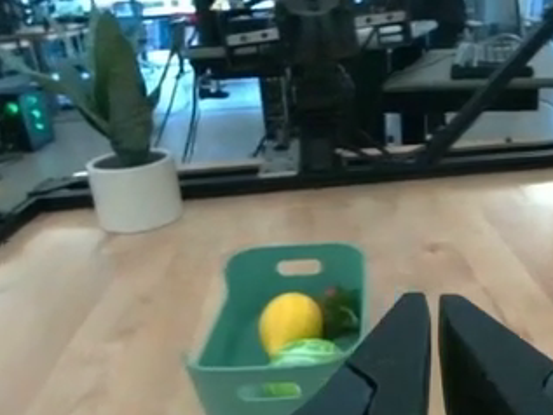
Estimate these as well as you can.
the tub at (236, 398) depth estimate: 0.310 meters
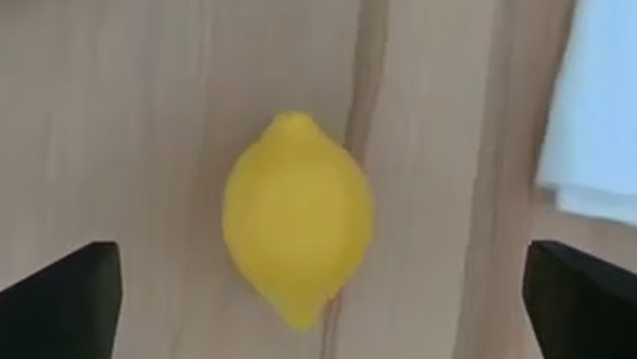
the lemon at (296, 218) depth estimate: 0.182 meters
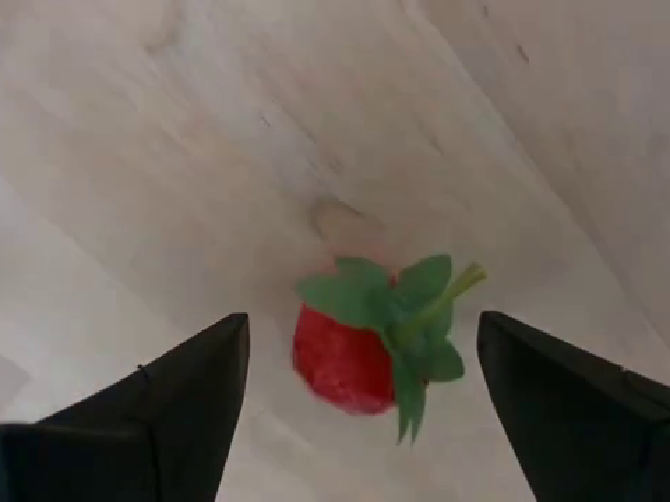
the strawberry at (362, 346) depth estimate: 0.090 meters
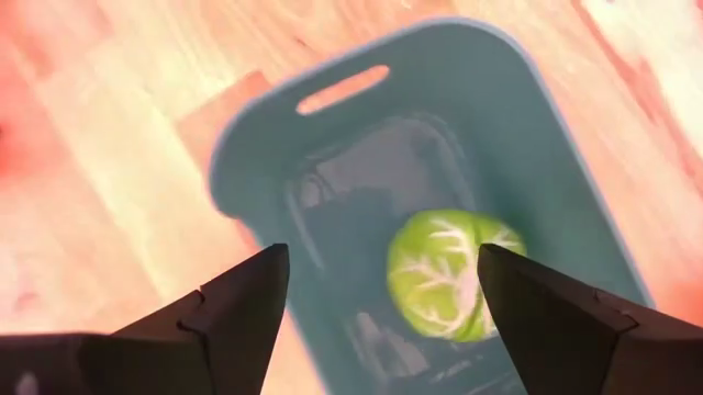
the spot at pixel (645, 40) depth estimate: 0.163 meters
